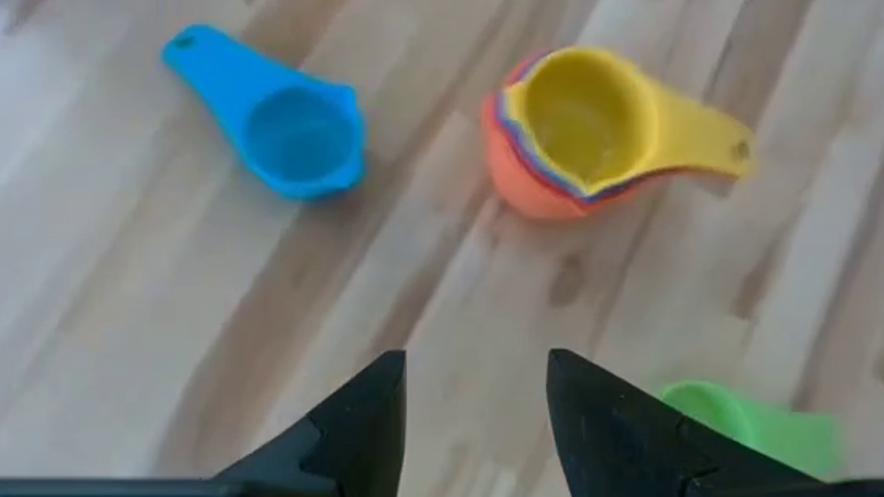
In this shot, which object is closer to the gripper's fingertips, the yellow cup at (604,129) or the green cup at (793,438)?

yellow cup

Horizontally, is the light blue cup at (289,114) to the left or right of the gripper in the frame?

left

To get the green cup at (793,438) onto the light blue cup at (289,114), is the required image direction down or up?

up

